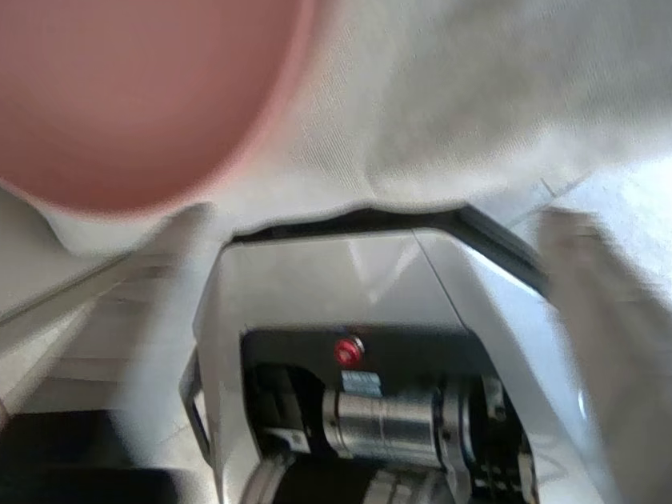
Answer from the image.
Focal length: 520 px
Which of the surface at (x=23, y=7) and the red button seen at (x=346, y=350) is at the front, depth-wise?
the surface at (x=23, y=7)

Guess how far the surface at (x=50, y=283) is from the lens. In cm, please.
28.7 cm

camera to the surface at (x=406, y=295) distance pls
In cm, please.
43.5 cm

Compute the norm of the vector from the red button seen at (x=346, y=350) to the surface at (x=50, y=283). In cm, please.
28.1 cm

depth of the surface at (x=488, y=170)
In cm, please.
16.4 cm

